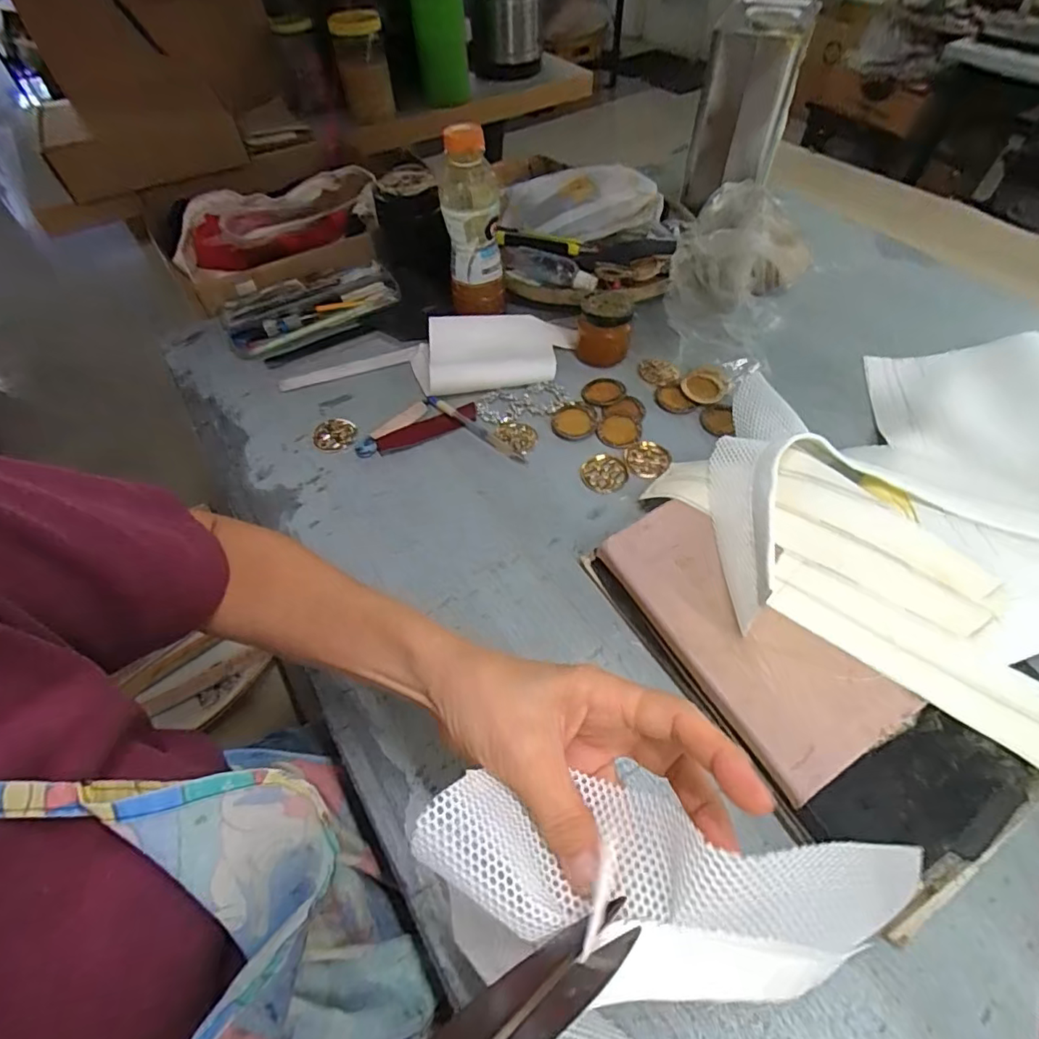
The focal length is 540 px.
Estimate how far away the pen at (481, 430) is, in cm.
57.9
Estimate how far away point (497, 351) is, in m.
0.62
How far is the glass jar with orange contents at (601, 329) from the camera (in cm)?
61.3
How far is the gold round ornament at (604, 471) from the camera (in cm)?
54.1
